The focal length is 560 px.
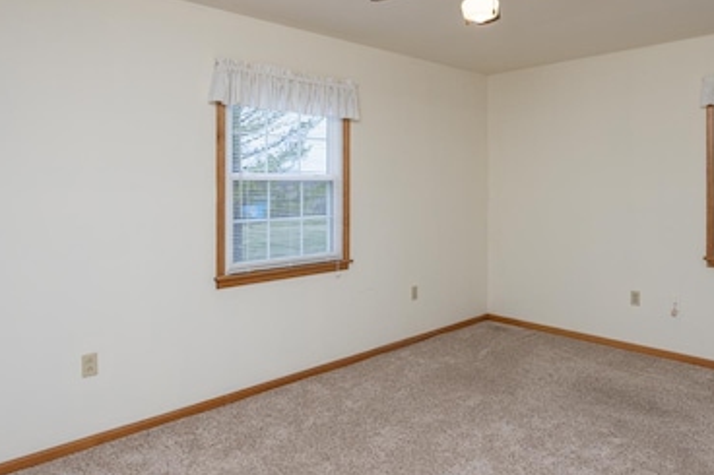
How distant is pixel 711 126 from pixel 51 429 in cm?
451

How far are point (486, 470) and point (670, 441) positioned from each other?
1.06 m

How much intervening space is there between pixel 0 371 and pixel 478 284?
3849 millimetres

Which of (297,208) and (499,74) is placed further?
(499,74)

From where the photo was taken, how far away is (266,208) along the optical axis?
3.87 meters

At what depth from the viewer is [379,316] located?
456 centimetres

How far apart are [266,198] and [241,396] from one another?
1298mm

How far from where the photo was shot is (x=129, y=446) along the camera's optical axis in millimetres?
3085

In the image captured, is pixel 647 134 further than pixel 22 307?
Yes

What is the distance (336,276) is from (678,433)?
2.44 metres

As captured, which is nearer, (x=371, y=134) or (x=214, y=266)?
(x=214, y=266)

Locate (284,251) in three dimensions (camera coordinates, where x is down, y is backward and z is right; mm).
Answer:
(94, -3975, -486)

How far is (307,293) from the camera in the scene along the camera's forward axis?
160 inches

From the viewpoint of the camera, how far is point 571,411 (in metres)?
3.25

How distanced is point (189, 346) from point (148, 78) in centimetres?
156

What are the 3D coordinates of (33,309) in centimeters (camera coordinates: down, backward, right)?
(35, -293, -157)

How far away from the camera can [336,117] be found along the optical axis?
4.12 meters

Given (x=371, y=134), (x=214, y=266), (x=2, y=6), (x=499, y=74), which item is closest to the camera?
(x=2, y=6)

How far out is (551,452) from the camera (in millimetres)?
2763

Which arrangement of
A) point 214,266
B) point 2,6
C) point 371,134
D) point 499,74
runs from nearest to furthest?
point 2,6, point 214,266, point 371,134, point 499,74

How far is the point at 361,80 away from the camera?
4320 mm

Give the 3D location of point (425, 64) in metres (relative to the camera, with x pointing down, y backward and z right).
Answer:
(-1.47, -4.79, 0.61)

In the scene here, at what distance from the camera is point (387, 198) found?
179 inches
